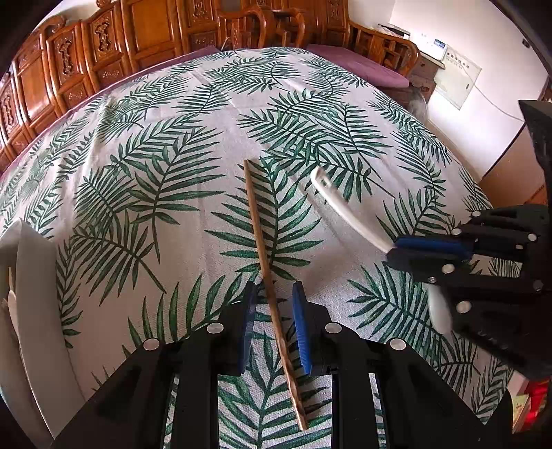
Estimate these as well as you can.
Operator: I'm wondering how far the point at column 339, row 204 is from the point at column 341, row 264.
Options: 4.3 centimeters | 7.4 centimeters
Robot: 4.3 centimeters
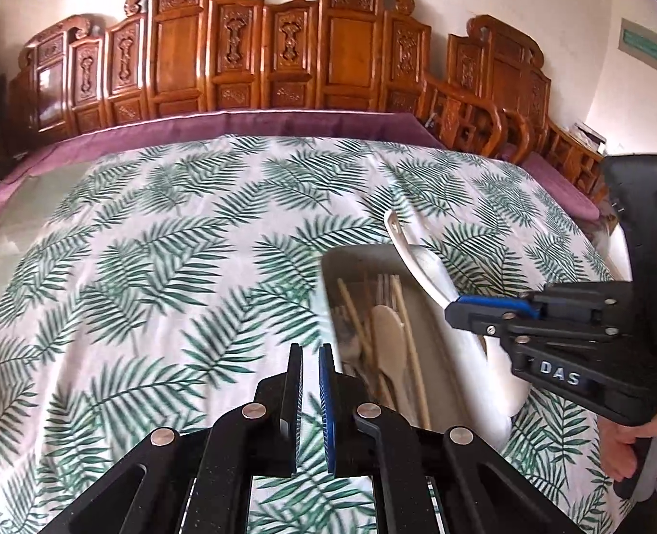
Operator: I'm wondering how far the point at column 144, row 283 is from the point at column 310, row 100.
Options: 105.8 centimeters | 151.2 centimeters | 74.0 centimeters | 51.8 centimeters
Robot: 105.8 centimeters
